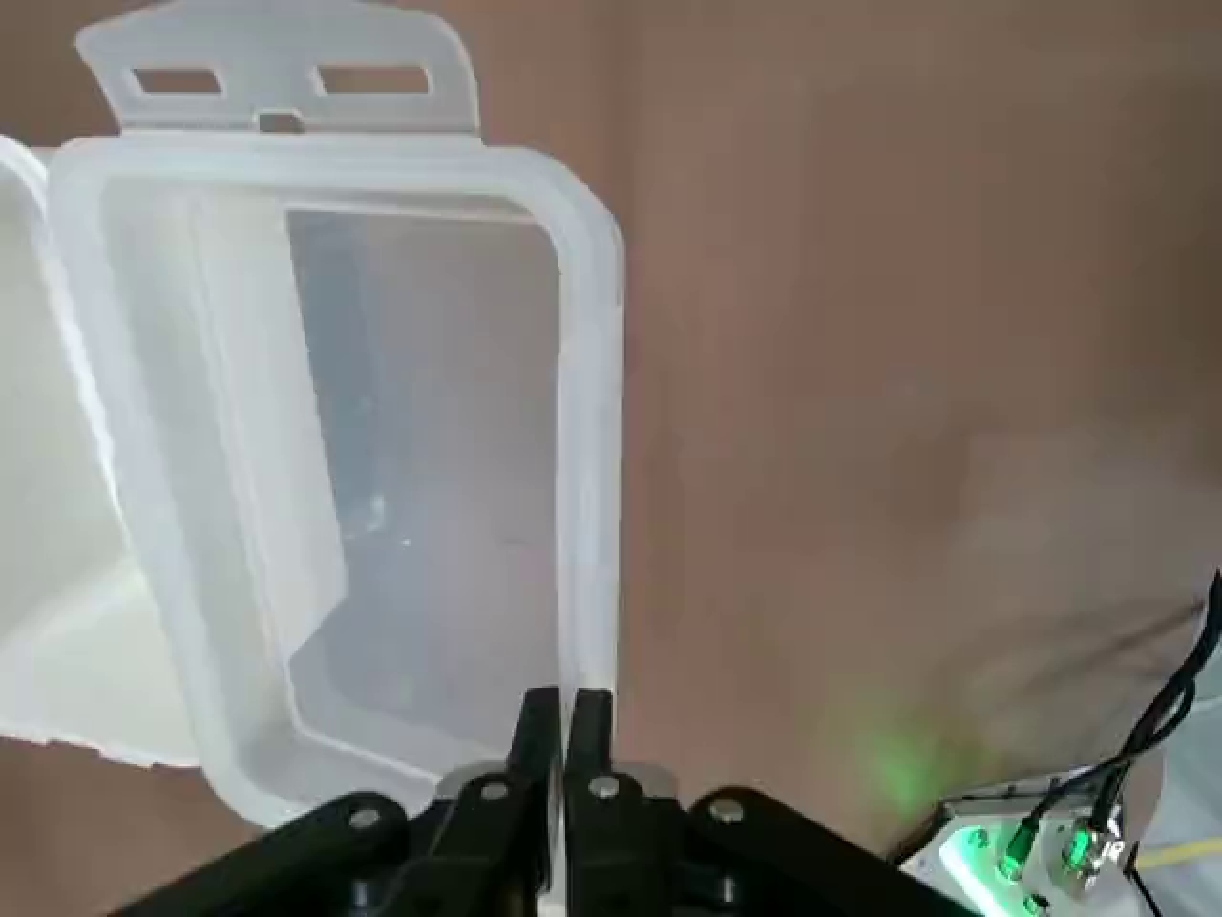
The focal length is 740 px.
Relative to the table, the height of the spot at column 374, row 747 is 16.2 centimeters.
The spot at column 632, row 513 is 0.0 centimeters above the table.
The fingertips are 25.5 centimeters off the table.
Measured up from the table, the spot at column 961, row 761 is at 0.0 centimeters.
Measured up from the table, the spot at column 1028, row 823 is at 3.4 centimeters.
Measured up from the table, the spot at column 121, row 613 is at 9.1 centimeters.
